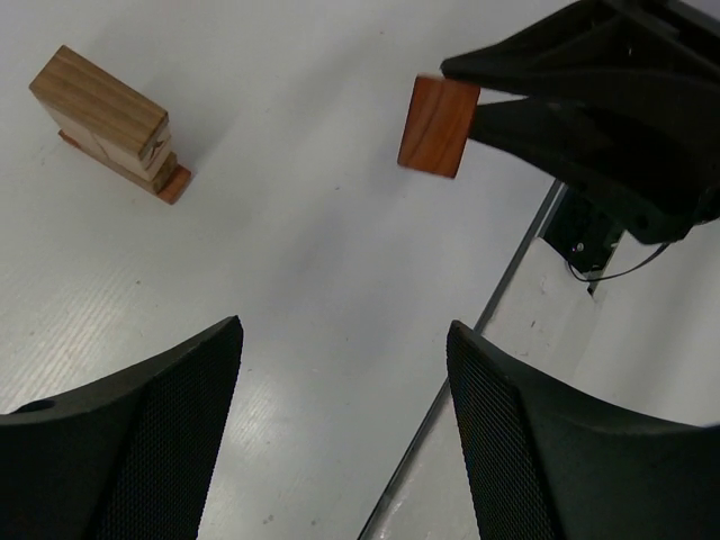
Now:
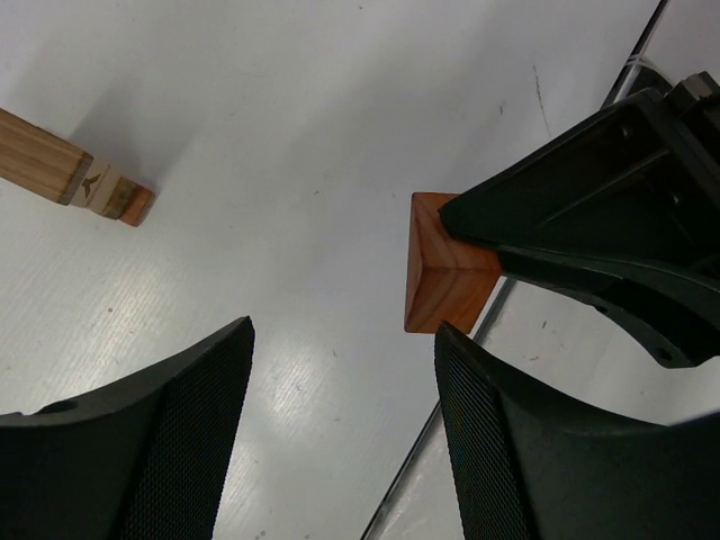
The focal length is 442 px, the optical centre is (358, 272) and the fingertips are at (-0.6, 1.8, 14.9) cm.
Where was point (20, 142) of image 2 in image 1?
[112, 97]
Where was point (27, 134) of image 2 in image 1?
[119, 91]
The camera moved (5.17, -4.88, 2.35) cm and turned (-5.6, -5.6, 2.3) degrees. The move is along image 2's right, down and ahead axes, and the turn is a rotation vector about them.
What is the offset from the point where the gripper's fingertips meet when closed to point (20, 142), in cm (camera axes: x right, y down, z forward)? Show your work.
Same point in image 1: (112, 97)
Lens distortion: small
Corrected for the turn = (112, 97) rotated by (5.6, 5.6, -2.3) degrees = (149, 64)
Disparity in x = 149 − 20 = 129 px
Pixels from centre = 149 − 358 = -209 px
Depth = (focal length × move right − pixels from centre × move ahead) / disparity = (442 × 5.17 − (-209) × 2.35) / 129 = (2285.14 − (-491.15)) / 129 = 2776.29 / 129 = 21.5 cm
Right of the camera ≈ -16.7 cm
Down from the camera ≈ -6.5 cm
Offset = (right, down, depth) − fingertips = (-16.7, -6.5, 21.5) − (-0.6, 1.8, 14.9) = (-16.1, -8.3, 6.6) cm
Between the fingers? no
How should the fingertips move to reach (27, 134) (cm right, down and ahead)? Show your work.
Same point in image 1: (119, 91)
Lens distortion: small
Corrected for the turn = (119, 91) rotated by (5.6, 5.6, -2.3) degrees = (155, 58)
Disparity in x = 155 − 27 = 128 px
Pixels from centre = 155 − 358 = -203 px
Depth = (focal length × move right − pixels from centre × move ahead) / disparity = (442 × 5.17 − (-203) × 2.35) / 128 = (2285.14 − (-477.05)) / 128 = 2762.19 / 128 = 21.6 cm
Right of the camera ≈ -16.4 cm
Down from the camera ≈ -6.9 cm
Offset = (right, down, depth) − fingertips = (-16.4, -6.9, 21.6) − (-0.6, 1.8, 14.9) = (-15.8, -8.7, 6.7) cm
Between the fingers? no
